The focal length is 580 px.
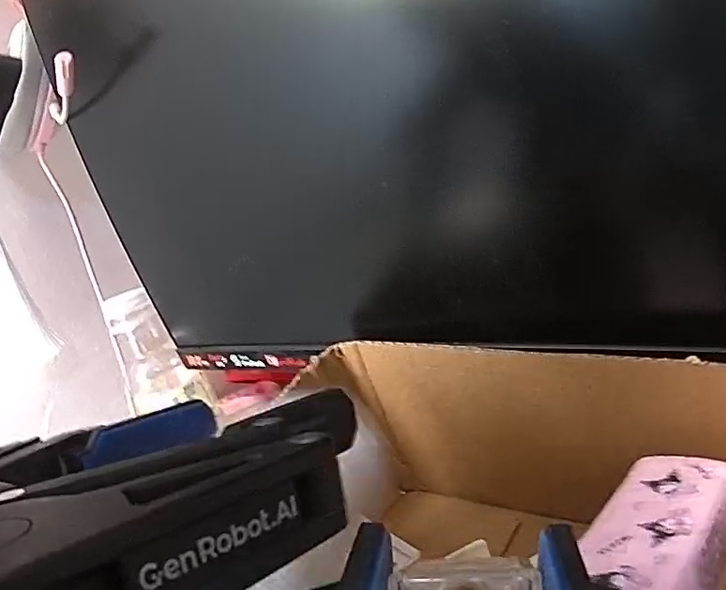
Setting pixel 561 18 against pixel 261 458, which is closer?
pixel 261 458

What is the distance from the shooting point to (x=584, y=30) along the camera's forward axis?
0.527 ft

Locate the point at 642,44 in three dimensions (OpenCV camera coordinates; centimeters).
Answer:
(8.2, -8.2, 15.3)

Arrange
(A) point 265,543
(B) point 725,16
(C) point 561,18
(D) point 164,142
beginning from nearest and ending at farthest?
(A) point 265,543 < (B) point 725,16 < (C) point 561,18 < (D) point 164,142

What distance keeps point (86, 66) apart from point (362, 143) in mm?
178

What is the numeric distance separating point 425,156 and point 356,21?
0.192 feet

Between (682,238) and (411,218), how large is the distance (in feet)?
0.35

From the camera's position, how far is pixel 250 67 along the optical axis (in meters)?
0.23

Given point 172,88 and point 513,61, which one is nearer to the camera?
point 513,61

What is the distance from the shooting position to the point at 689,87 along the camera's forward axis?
15.2 centimetres

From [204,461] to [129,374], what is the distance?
1.088 ft

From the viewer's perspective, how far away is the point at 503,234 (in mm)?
216

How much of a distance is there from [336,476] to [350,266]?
16.4 centimetres

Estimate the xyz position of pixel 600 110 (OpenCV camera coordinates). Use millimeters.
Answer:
(74, -63, 172)

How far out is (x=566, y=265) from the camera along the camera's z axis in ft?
0.69

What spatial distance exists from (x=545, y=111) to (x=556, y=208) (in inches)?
1.45

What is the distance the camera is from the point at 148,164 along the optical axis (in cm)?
29.6

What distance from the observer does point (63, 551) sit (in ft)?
0.21

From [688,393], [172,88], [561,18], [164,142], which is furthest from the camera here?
[164,142]

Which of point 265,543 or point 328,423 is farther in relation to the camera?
point 328,423

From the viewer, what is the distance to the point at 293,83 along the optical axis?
226 mm

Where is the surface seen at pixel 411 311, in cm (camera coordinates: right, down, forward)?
(2.2, 0.8, 26.1)

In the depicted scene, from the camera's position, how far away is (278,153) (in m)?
0.25
